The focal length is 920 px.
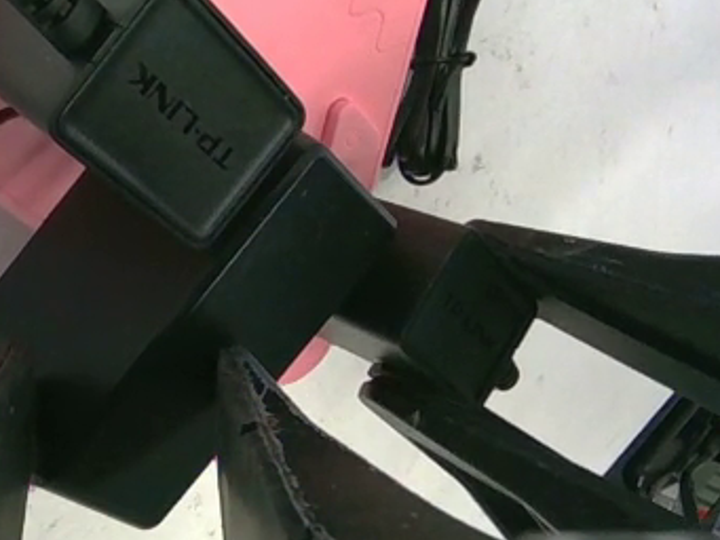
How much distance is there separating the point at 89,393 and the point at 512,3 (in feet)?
0.712

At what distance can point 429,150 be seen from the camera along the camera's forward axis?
28.4cm

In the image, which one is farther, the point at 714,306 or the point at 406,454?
the point at 406,454

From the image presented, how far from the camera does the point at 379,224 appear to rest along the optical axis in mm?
155

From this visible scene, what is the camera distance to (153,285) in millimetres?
141

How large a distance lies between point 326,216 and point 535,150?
20.8 centimetres

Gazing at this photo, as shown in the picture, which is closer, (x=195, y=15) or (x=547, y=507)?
(x=195, y=15)

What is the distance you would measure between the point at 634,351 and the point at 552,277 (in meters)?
0.025

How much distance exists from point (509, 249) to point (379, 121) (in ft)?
0.148

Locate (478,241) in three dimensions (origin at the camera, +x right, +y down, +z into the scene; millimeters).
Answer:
(20, -5, 175)

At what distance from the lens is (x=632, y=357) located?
0.644 ft

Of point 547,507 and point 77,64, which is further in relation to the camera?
point 547,507

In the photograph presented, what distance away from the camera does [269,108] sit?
0.411ft

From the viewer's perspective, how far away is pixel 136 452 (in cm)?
14.5

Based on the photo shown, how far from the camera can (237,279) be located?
0.462 feet

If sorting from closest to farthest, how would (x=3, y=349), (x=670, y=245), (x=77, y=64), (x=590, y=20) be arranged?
(x=77, y=64) → (x=3, y=349) → (x=590, y=20) → (x=670, y=245)

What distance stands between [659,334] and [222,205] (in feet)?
0.303

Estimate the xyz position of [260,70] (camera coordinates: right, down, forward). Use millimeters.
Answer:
(-13, -27, 123)

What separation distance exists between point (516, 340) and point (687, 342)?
2.9cm

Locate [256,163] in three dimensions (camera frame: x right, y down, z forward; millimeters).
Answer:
(-15, -15, 127)

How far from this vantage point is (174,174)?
0.393 feet

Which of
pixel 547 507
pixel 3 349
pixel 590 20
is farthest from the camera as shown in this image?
pixel 590 20

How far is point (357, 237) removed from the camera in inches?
6.02
